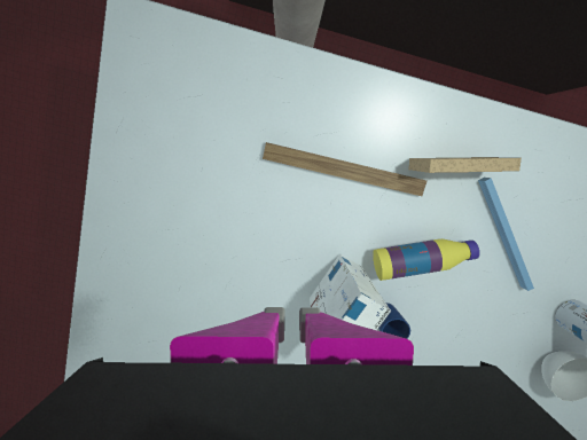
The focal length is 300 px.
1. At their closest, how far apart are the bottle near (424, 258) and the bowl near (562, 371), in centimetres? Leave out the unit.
24
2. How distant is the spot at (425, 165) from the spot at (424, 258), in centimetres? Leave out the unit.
14
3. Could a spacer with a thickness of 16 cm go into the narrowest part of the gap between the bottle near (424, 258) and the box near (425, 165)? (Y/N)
N
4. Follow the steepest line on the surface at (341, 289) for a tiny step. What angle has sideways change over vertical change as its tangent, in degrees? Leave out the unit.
0
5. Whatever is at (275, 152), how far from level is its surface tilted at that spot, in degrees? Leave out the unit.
0
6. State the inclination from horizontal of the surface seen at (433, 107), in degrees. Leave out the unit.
0
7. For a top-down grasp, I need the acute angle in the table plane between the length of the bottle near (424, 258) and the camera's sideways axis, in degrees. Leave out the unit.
9
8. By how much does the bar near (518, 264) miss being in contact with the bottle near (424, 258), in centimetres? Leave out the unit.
5
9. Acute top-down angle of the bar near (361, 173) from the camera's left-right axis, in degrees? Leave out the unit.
13
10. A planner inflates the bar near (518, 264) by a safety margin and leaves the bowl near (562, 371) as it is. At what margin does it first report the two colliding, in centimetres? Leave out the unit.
13
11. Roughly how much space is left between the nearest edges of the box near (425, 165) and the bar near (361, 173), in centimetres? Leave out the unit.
1
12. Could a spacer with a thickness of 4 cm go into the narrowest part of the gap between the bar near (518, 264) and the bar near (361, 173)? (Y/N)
Y
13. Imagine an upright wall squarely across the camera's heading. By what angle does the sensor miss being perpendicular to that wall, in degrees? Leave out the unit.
13
